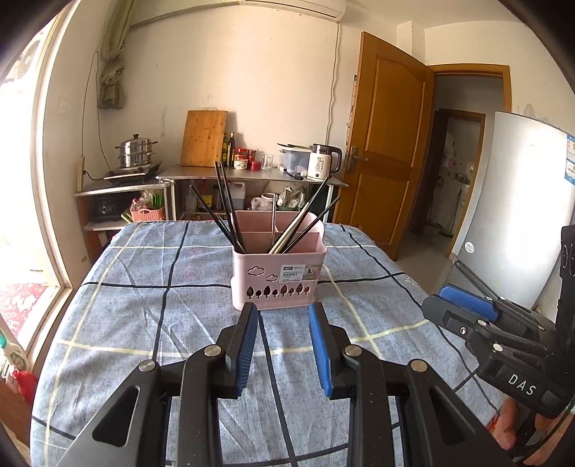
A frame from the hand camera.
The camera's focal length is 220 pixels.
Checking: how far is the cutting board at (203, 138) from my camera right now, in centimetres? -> 138 centimeters
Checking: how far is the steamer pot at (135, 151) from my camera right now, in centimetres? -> 107 centimeters
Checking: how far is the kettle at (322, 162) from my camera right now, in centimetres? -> 129 centimeters
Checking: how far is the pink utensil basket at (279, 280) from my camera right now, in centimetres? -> 35 centimeters
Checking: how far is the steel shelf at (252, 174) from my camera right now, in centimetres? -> 135 centimeters
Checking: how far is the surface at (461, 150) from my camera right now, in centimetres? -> 248 centimeters
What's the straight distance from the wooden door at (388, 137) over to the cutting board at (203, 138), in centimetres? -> 138 centimeters
